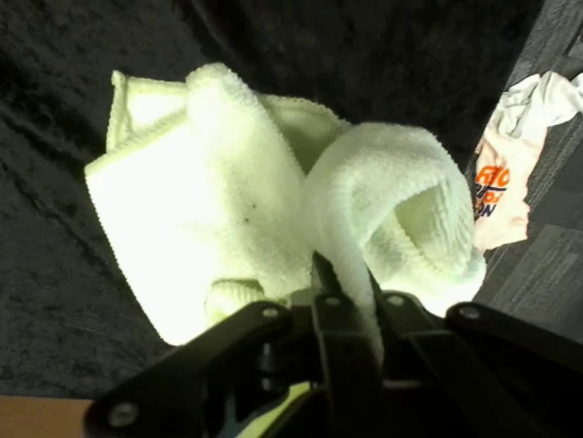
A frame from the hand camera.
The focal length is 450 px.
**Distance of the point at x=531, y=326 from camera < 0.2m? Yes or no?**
yes

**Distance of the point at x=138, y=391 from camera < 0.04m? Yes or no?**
no

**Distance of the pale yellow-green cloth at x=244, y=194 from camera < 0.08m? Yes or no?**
no

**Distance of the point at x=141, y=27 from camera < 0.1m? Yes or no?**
no

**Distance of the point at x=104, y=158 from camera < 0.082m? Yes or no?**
no

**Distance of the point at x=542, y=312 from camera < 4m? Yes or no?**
yes

